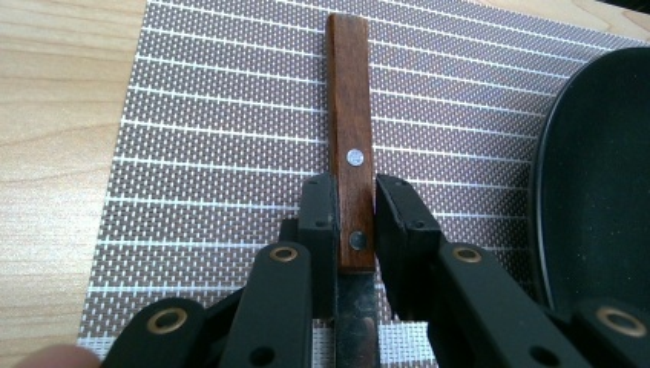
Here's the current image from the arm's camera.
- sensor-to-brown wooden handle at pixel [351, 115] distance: 10.4 centimeters
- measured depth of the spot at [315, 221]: 7.4 centimeters
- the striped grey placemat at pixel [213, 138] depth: 11.4 centimeters
